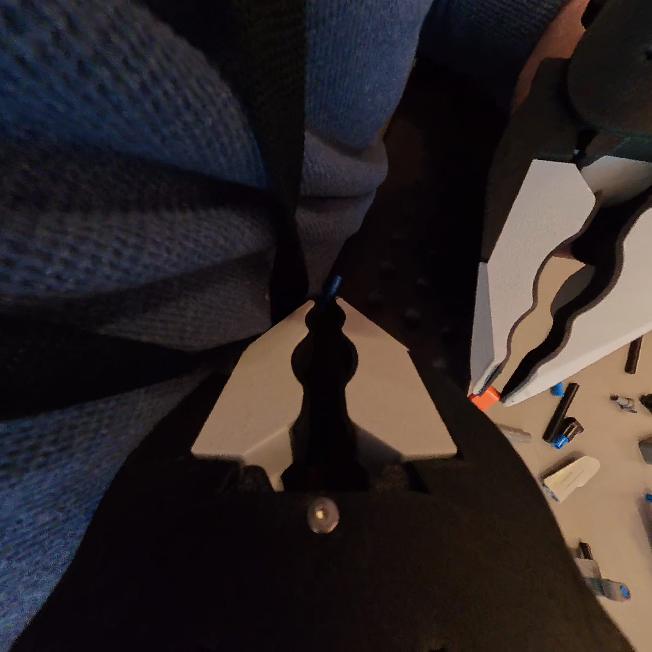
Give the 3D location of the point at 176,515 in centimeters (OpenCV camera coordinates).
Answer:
(-2.7, 3.4, 4.9)

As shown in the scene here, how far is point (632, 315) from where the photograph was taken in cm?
10.1

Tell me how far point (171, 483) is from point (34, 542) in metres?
0.028

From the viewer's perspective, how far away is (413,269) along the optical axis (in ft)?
0.545

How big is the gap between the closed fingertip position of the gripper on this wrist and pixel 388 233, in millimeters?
59

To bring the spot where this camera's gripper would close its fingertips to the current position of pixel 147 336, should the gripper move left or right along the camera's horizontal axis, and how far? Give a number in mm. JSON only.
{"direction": "left", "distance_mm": 39}

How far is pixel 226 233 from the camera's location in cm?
6.5

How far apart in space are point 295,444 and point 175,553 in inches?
1.26

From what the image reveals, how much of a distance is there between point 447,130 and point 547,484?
0.794 feet

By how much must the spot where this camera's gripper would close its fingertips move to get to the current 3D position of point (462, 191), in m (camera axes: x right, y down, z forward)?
(0.092, -0.076, 0.032)

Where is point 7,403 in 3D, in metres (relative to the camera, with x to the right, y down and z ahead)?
(-0.046, 0.011, 0.040)

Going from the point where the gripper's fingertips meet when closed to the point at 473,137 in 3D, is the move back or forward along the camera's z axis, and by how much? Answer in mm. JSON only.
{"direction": "forward", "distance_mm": 44}

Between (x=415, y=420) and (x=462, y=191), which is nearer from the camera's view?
(x=415, y=420)

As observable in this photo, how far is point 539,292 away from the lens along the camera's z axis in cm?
20.3

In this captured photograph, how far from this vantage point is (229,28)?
0.038m

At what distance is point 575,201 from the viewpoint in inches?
3.98

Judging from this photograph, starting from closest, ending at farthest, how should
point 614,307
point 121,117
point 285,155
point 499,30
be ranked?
point 121,117 < point 285,155 < point 614,307 < point 499,30

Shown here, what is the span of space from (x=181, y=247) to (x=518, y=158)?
4.94 inches

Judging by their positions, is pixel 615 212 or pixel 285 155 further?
pixel 615 212

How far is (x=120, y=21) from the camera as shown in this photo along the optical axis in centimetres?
3.1

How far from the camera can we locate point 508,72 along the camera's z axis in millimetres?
165

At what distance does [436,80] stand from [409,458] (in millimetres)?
262

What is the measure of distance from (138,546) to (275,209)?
76mm

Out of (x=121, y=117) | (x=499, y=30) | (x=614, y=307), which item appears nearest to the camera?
(x=121, y=117)

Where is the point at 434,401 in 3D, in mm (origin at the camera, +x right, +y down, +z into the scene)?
(30, 21, 76)

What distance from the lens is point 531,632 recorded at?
0.124ft

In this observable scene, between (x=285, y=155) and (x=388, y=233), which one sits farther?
(x=388, y=233)
